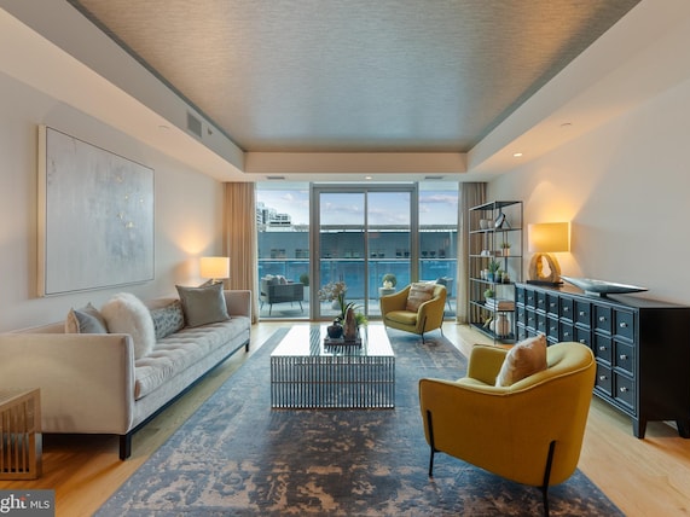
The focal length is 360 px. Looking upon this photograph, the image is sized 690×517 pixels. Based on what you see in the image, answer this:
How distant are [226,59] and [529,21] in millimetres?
2191

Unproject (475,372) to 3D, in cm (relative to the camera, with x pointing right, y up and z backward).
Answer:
(95, -82, -257)

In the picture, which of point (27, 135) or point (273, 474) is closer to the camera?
point (273, 474)

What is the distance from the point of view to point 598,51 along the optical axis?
2.38 m

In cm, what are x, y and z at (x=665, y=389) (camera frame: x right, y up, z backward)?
(225, -92, -245)

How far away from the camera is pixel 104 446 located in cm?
251

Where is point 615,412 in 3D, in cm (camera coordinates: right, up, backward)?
(225, -128, -291)

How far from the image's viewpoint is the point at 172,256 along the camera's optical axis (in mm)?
4769

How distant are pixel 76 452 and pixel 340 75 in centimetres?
336

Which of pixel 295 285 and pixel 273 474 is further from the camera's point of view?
pixel 295 285

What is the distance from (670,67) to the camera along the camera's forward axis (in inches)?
91.1

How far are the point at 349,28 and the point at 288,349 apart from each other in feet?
8.47

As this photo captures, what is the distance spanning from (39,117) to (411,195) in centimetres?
515

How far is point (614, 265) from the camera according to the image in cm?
325

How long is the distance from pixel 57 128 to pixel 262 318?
173 inches

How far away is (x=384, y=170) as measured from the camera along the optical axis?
5493 millimetres

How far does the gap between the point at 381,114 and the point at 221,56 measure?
1.76 metres

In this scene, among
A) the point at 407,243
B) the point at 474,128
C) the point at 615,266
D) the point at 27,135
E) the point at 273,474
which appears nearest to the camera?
the point at 273,474

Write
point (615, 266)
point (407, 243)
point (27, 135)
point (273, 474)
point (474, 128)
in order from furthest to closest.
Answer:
point (407, 243) > point (474, 128) > point (615, 266) > point (27, 135) > point (273, 474)

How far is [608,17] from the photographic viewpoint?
7.34 feet

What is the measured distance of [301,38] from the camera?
8.28ft

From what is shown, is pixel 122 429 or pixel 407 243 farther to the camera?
pixel 407 243

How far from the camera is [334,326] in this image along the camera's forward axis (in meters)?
3.60
